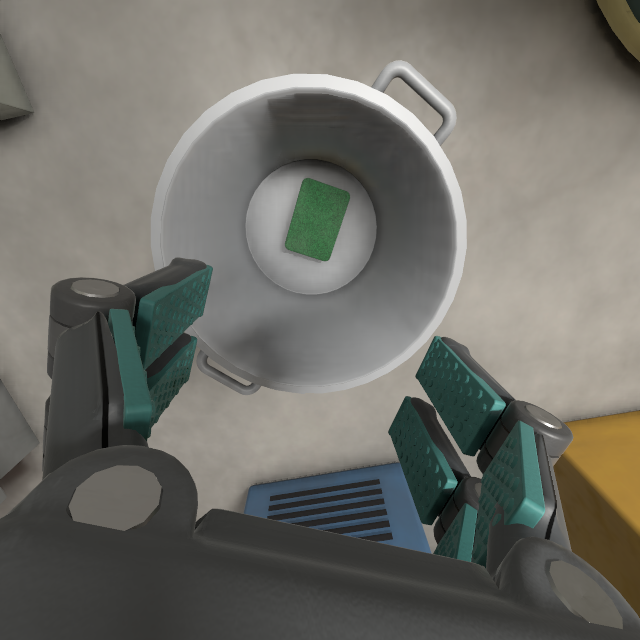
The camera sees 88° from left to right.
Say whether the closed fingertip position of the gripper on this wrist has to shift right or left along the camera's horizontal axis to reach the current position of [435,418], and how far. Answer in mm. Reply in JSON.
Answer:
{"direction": "right", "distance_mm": 51}

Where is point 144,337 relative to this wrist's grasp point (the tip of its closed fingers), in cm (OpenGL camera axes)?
(-4.0, 1.4, 4.5)

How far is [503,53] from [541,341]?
412mm

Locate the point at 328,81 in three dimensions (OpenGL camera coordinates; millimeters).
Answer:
(6, 162, -225)

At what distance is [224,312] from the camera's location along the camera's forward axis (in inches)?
13.49

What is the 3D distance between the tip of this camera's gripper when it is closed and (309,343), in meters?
0.249

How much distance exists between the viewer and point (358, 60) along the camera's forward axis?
40.3cm

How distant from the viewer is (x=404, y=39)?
39.6 centimetres

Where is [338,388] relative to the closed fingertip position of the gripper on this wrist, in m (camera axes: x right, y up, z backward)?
(0.022, -0.046, -0.185)

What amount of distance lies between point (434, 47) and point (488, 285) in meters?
0.321

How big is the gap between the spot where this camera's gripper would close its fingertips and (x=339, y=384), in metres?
0.189

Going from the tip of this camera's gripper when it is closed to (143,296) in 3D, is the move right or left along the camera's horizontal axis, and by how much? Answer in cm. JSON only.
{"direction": "left", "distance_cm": 4.2}

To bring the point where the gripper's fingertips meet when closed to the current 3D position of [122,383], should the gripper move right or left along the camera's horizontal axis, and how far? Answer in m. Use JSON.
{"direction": "left", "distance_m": 0.026}

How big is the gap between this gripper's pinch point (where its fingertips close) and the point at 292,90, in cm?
20.2

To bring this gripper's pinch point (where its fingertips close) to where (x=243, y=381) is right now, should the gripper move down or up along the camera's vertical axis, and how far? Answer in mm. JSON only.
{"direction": "down", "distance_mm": 86}

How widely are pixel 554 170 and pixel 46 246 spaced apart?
720 mm

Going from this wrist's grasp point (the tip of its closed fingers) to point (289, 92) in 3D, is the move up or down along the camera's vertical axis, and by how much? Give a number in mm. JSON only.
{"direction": "up", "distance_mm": 175}

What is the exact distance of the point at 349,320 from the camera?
0.404 meters

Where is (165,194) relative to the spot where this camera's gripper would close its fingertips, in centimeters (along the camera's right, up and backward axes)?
(-11.2, 11.3, -12.1)

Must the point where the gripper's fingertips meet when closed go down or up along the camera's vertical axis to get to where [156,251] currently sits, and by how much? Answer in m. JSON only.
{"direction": "up", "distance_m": 0.073}
